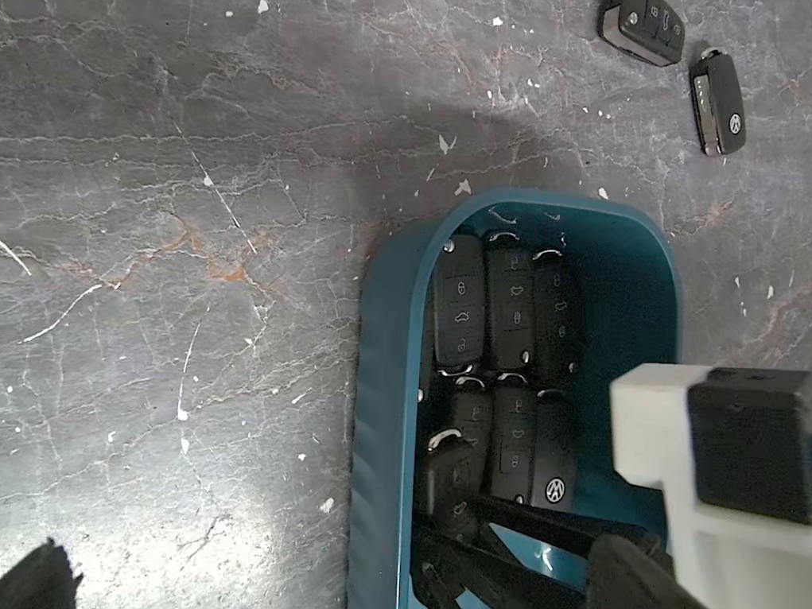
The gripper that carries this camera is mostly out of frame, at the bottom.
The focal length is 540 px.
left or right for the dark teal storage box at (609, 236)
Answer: I'd say right.
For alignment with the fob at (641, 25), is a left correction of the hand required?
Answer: no
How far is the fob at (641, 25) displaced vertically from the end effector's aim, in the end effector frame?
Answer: Just 7.0 centimeters up.
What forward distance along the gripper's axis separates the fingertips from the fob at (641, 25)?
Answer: Estimated 28.9 centimeters.
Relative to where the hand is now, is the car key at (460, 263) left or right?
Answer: Right!
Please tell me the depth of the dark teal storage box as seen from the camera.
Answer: Looks like 26.9 centimeters.
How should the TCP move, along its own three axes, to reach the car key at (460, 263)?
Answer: Go 6.5 centimeters right, 2.5 centimeters down and 17.8 centimeters forward.
